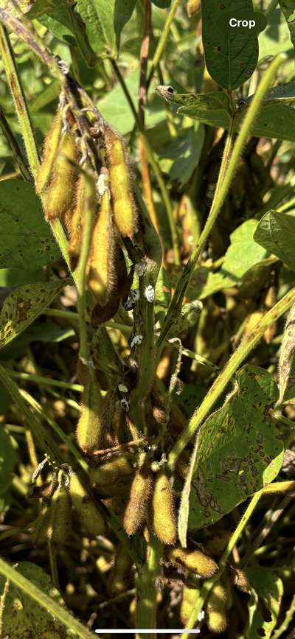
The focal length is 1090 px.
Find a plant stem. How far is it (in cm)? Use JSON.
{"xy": [222, 188], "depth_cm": 43.3}
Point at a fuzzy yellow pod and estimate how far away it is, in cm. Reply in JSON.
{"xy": [103, 254], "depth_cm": 39.6}
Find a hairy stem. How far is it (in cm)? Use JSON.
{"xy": [223, 562], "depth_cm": 49.5}
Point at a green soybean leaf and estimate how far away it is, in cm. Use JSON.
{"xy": [235, 449], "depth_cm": 46.7}
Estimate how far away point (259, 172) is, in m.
0.66
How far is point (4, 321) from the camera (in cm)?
48.6
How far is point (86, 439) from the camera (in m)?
0.45
